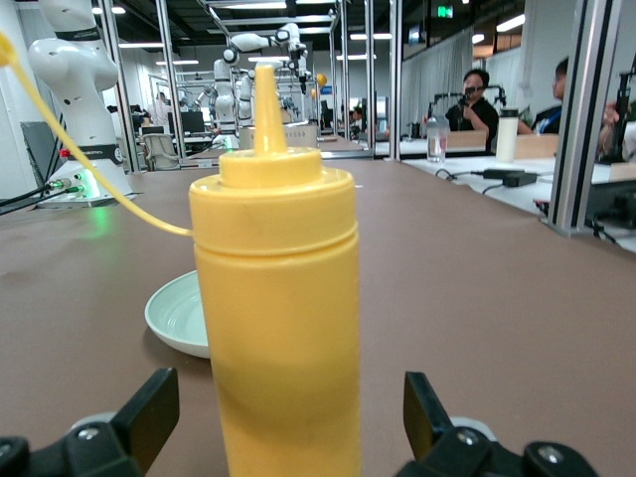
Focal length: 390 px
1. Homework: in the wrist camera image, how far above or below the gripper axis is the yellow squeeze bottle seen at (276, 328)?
up by 35 millimetres
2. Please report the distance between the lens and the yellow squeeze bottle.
roughly 127 millimetres
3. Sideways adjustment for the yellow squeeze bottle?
left by 4 millimetres
